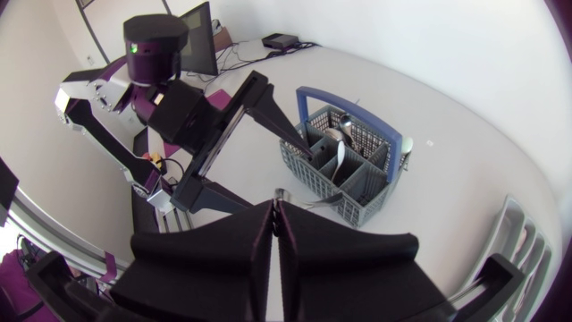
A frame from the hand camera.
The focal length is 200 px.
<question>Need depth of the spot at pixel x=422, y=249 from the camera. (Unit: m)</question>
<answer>Its depth is about 0.285 meters.</answer>
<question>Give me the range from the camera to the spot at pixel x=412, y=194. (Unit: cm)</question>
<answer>I'd say 36.7 centimeters.</answer>
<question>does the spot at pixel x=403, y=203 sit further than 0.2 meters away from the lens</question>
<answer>yes</answer>
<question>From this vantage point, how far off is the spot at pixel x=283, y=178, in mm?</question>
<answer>494 millimeters.</answer>
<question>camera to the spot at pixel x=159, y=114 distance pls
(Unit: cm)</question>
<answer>Approximately 12.9 centimeters.</answer>
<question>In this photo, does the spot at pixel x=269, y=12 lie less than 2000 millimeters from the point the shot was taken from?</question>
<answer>yes</answer>
